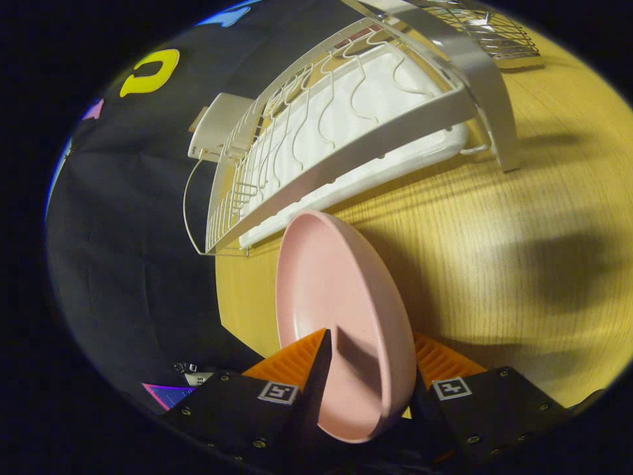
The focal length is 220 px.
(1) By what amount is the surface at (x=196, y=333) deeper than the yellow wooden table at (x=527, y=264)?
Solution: 32.2 in
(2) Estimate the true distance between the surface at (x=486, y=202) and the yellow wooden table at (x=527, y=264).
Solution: 2.0 in
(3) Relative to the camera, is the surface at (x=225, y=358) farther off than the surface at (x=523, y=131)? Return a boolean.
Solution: True
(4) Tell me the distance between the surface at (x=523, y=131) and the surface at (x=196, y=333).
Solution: 51.0 in
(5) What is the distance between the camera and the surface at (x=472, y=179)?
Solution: 4.2 in
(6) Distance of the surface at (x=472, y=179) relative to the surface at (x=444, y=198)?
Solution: 1.0 in
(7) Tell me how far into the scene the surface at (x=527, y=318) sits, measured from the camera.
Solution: 2.7 in
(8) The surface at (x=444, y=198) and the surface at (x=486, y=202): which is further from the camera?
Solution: The surface at (x=444, y=198)
